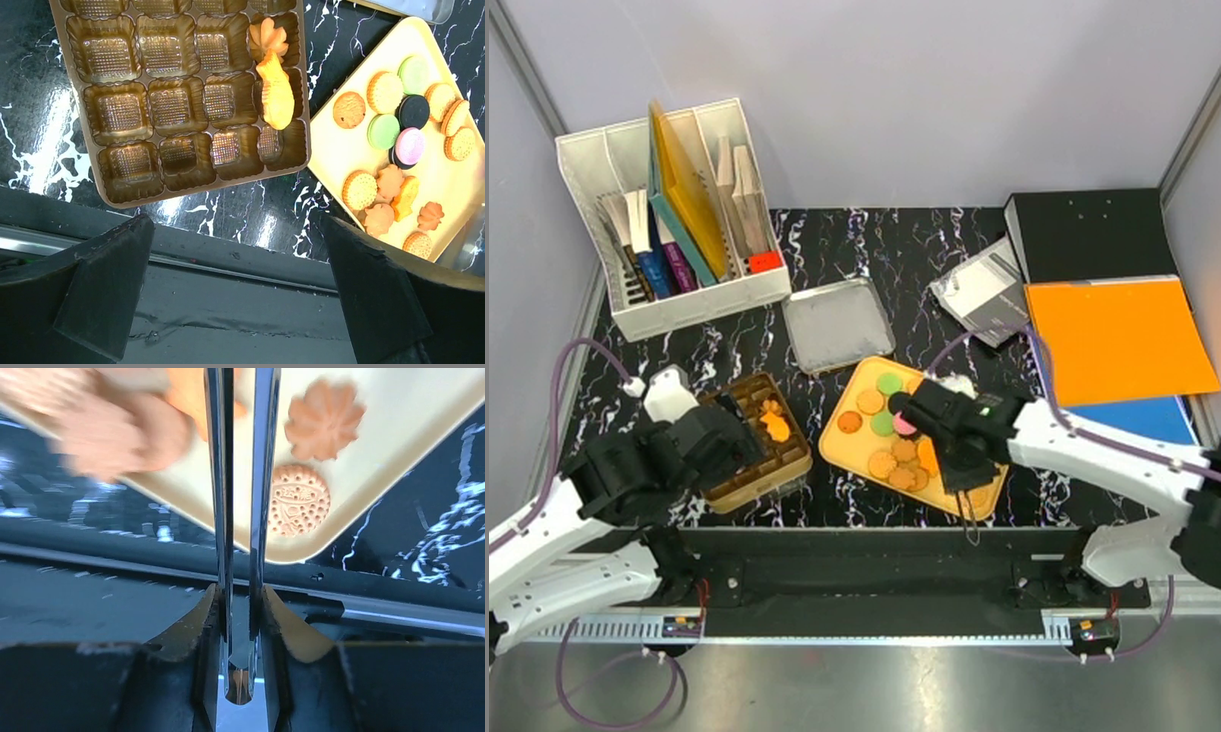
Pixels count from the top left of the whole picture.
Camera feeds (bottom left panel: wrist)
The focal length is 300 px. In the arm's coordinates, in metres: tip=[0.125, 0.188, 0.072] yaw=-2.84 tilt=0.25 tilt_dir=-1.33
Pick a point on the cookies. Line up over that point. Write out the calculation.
Cookies: pixel (300, 501)
Where the gripper would land: (241, 520)
Gap right in the image ≈ 0.038 m
Gap up in the image ≈ 0.018 m
Image right, in the arm's axes = (cos(yaw), sin(yaw)) = (cos(-2.84), sin(-2.84)) = (-0.955, -0.297)
Image up, in the arm's axes = (-sin(yaw), cos(yaw)) = (0.297, -0.955)
Move = gap right × image right + gap up × image up = 0.038 × (-0.955, -0.297) + 0.018 × (0.297, -0.955) = (-0.031, -0.028) m
Target = tip + move = (0.125, 0.188) + (-0.031, -0.028) = (0.094, 0.160) m
Length of the move = √((-0.031)² + (-0.028)²) = 0.042 m
Lined up before moving (within 0.02 m)? 0.042 ≥ 0.02, so no
